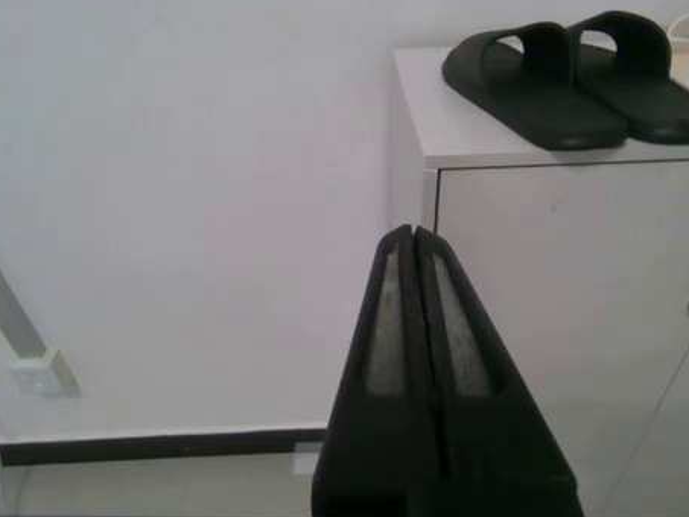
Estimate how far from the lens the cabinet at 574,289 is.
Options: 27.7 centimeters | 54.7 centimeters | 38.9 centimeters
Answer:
38.9 centimeters
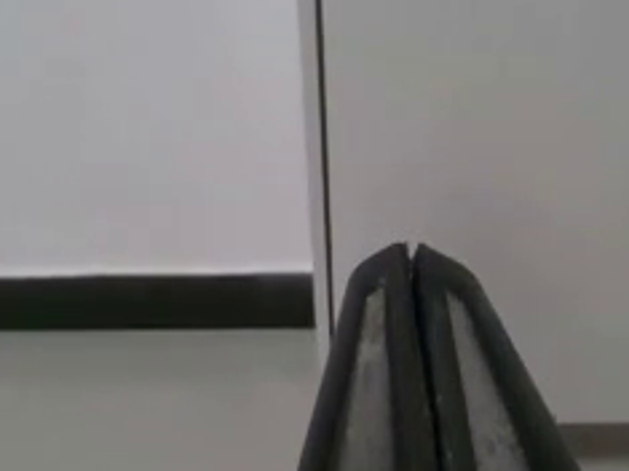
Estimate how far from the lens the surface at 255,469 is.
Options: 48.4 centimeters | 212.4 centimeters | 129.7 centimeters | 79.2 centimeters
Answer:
79.2 centimeters
